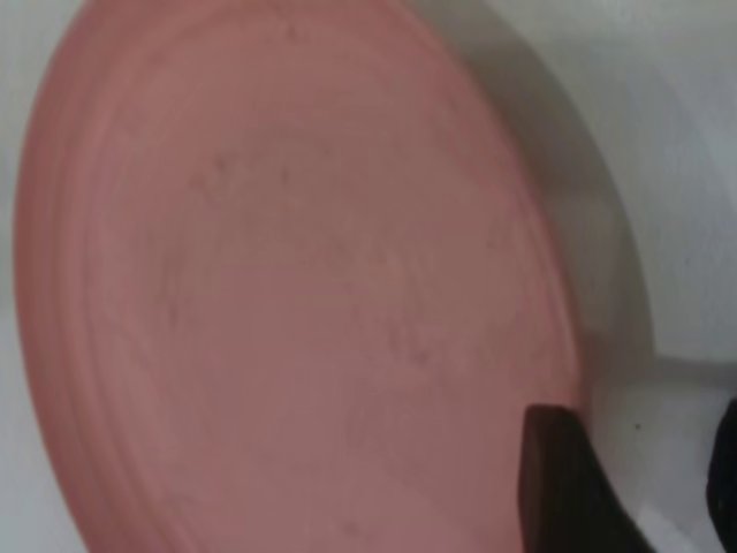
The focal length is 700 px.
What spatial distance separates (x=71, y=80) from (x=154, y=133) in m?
0.042

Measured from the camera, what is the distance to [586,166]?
0.131m

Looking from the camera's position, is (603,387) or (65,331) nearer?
(603,387)

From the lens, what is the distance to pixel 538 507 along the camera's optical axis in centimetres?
9.2

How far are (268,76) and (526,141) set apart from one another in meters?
0.073

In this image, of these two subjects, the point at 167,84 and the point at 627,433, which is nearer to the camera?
the point at 627,433

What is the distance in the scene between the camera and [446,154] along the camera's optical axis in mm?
149

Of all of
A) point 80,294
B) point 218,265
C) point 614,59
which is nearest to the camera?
point 614,59

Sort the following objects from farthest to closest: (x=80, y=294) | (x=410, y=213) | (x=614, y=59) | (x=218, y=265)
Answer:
1. (x=80, y=294)
2. (x=218, y=265)
3. (x=410, y=213)
4. (x=614, y=59)

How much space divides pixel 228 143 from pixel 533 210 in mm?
90

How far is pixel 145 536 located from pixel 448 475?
0.124m

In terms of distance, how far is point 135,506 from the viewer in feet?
0.783

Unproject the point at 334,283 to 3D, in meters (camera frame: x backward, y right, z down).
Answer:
(-0.174, -0.007, 0.000)

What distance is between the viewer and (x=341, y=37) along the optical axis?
0.161 metres

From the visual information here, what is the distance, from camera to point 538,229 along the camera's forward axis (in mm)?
139

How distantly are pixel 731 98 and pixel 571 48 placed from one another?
29mm

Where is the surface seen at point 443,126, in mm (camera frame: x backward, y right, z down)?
(-148, 17, -33)

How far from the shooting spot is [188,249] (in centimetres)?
20.8

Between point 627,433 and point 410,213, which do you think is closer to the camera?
point 627,433

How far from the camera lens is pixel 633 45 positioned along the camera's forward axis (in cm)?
12.1

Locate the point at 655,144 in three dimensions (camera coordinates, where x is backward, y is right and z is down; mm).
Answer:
(-122, 50, -24)

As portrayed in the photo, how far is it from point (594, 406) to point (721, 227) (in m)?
0.041

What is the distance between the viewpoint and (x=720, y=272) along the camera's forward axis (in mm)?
118
